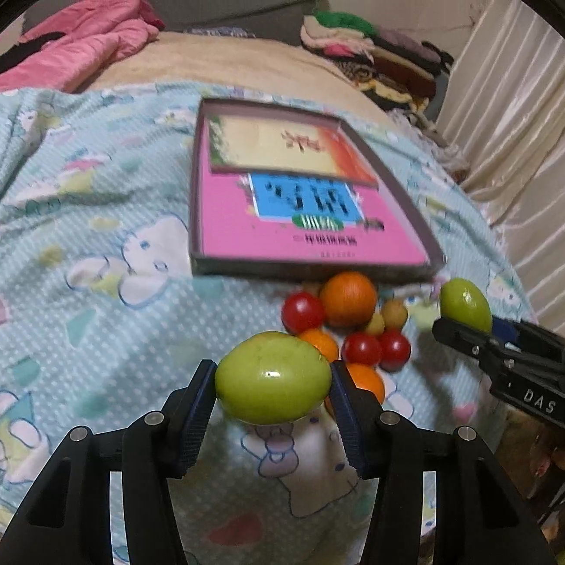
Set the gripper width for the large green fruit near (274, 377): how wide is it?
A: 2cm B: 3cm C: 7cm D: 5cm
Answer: D
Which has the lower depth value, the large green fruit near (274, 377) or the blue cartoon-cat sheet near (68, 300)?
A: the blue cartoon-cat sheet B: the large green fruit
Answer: B
